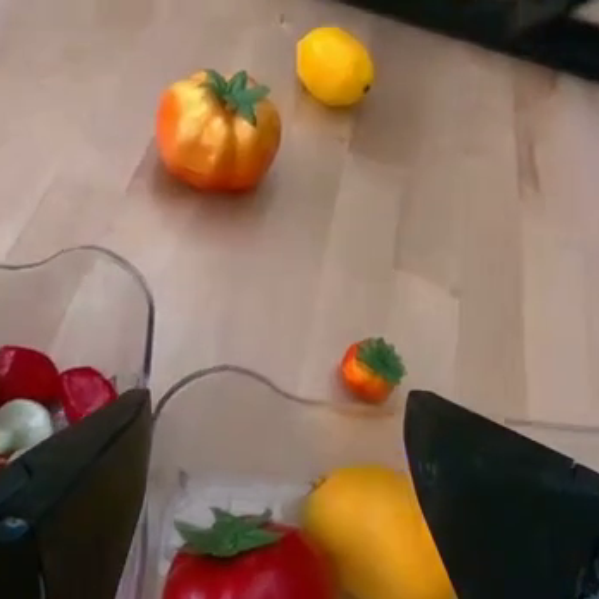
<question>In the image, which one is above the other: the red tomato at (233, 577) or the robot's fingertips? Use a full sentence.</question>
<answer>The robot's fingertips appear above the red tomato at (233, 577) in the image.</answer>
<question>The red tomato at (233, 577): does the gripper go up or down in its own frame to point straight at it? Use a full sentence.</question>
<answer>In the end effector's frame, pointing straight at the red tomato at (233, 577) requires the gripper to move down.</answer>
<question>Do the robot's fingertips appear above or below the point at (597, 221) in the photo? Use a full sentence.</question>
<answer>In the photo, the robot's fingertips are below the point at (597, 221).</answer>
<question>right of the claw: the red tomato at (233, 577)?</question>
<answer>No</answer>
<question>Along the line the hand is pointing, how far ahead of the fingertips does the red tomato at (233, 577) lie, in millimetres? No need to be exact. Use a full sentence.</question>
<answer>The fingertips would draw even with the red tomato at (233, 577) after a forward move of 61mm.</answer>
